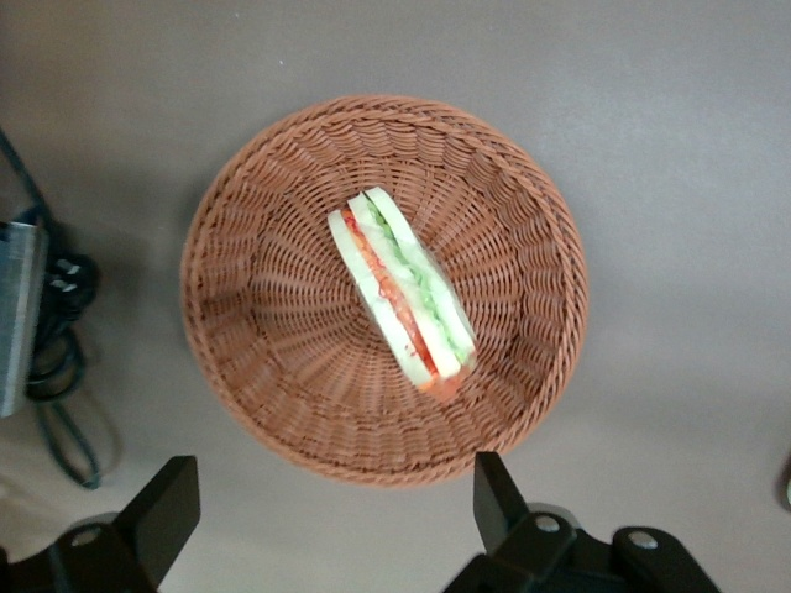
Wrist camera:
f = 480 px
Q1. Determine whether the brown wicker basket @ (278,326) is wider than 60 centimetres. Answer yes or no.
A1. no

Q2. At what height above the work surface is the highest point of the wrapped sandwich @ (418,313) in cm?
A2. 13.3 centimetres

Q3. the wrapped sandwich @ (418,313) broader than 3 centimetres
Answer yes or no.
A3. yes

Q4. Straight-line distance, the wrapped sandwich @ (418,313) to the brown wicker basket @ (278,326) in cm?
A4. 15.9 centimetres

